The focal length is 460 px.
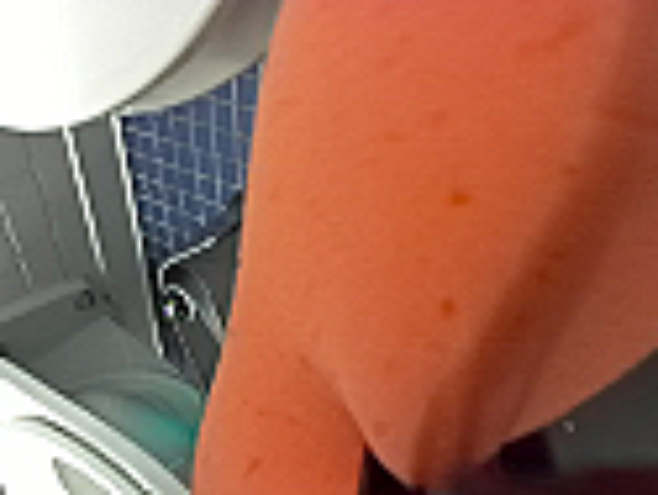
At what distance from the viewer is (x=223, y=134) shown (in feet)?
2.727

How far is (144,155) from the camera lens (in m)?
0.967

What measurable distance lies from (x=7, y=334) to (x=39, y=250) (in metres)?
0.172

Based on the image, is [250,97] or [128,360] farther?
[128,360]

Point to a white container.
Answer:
(92, 397)

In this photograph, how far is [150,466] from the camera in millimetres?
628

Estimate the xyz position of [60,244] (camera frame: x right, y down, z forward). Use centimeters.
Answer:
(-56.2, -0.6, 95.3)

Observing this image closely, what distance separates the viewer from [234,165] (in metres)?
0.856

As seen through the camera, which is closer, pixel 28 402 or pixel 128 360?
pixel 28 402

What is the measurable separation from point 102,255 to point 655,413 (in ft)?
3.438

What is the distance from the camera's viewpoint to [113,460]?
2.103ft

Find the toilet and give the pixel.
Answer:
[28, 55]

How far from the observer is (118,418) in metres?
0.712

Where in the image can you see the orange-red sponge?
(460, 223)

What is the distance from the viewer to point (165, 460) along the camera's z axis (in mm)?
670

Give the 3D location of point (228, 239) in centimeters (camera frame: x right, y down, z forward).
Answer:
(-11.3, -0.9, 51.9)

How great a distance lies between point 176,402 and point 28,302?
37.9 centimetres

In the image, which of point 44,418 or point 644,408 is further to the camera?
point 44,418

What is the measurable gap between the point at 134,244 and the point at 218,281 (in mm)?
665

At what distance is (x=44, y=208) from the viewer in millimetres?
900
